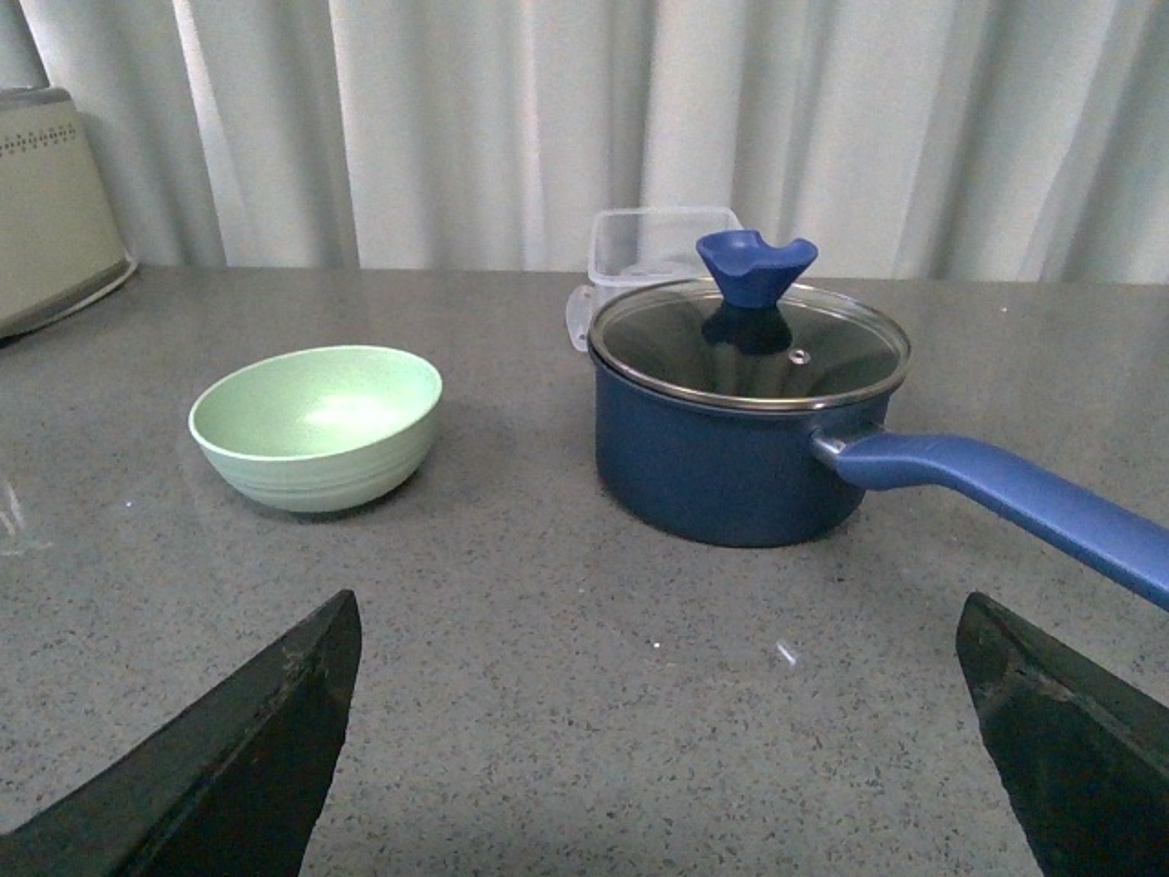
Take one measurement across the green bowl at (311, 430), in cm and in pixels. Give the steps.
Actual span: about 12.5 cm
Edge pixels: (190, 428), (435, 428)
Apparent span = 435 - 190 = 245 px
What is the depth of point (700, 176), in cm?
70.3
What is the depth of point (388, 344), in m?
0.606
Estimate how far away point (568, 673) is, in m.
0.305
